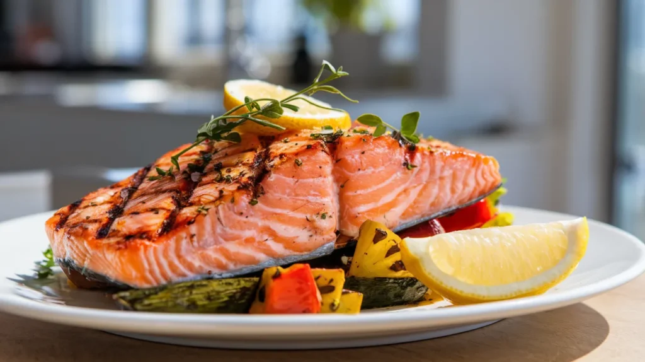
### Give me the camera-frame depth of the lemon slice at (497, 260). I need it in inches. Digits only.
15.4

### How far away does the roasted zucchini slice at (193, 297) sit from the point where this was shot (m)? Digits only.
0.359

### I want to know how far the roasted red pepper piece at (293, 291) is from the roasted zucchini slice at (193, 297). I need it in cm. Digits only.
3.3

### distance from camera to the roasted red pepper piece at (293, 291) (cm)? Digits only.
36.5

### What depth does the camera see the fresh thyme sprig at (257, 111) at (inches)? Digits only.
17.7

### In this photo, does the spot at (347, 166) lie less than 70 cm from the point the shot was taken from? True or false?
true

